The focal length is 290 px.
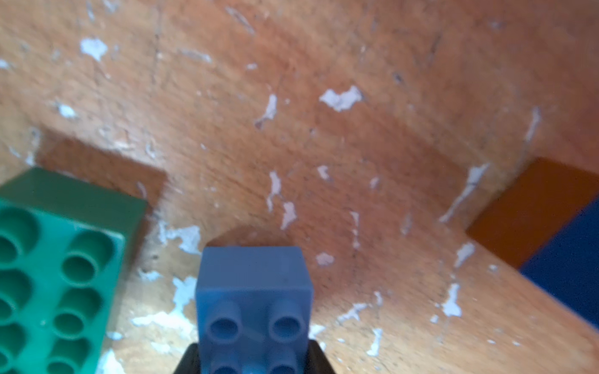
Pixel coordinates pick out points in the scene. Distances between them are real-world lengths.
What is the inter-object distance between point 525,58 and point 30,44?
0.129 metres

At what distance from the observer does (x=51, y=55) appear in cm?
6.0

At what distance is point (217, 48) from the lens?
0.229ft

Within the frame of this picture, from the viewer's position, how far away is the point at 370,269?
0.351 ft

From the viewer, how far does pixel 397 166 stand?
0.309 ft

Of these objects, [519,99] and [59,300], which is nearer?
[59,300]

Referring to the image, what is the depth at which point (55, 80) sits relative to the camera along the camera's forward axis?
6.2cm

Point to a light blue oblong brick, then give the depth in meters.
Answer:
(254, 342), 0.078 meters

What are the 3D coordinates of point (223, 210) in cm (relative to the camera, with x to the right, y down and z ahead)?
(-2.4, 0.7, 8.5)

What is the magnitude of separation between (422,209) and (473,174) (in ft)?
0.059

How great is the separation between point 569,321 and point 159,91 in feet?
0.599

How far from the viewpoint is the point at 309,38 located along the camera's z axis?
0.244 ft

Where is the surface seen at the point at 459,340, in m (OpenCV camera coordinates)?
(0.066, 0.060, 0.132)

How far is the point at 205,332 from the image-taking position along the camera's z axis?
0.074 metres

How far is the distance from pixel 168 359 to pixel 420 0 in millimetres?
134

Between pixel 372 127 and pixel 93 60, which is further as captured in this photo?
pixel 372 127

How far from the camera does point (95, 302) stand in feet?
0.217

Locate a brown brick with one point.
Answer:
(534,205)

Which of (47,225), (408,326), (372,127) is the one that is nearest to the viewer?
(47,225)
